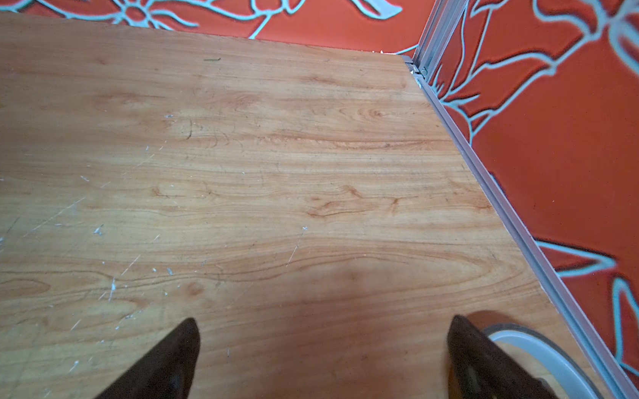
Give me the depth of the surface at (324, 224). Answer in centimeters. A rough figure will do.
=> 21 cm
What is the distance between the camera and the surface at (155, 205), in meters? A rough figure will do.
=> 0.20 m
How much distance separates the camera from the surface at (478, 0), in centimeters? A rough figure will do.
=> 35 cm
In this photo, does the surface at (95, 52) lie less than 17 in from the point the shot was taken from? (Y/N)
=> Y
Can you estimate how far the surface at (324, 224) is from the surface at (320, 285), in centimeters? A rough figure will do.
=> 5 cm
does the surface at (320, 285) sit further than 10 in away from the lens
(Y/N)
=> N
